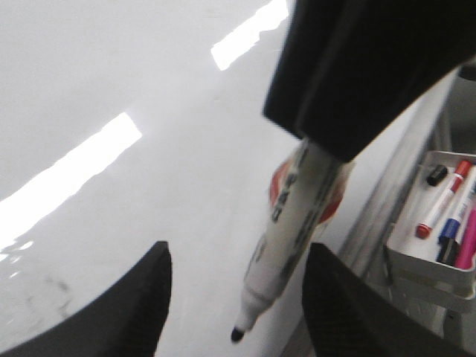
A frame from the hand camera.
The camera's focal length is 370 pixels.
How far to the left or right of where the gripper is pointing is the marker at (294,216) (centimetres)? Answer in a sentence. The left-right offset of the marker at (294,216) with respect to the end effector is 1.9 centimetres right.
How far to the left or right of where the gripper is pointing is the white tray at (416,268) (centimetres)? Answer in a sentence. The left-right offset of the white tray at (416,268) with respect to the end effector is 19.5 centimetres right.
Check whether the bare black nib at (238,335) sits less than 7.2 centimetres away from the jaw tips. Yes
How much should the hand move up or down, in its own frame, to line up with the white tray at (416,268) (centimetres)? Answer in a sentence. In the gripper's own frame, the vertical correction needed to align with the white tray at (416,268) is 17.3 centimetres down.
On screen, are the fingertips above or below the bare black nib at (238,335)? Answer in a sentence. The fingertips appear above the bare black nib at (238,335) in the picture.
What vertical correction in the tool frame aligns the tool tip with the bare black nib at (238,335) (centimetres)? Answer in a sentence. For the arm to point straight at the bare black nib at (238,335), its up/down shift in the gripper frame is 5.0 centimetres down.
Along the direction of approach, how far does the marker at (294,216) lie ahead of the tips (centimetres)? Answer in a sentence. The approach-axis offset between the TCP and the marker at (294,216) is 1.3 centimetres.
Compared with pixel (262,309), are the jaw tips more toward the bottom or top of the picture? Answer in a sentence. The jaw tips are nearer the top of the picture than pixel (262,309).
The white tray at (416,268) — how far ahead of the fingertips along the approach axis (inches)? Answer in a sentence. Projected onto the approach axis, the distance from the fingertips to the white tray at (416,268) comes to 9.2 inches.
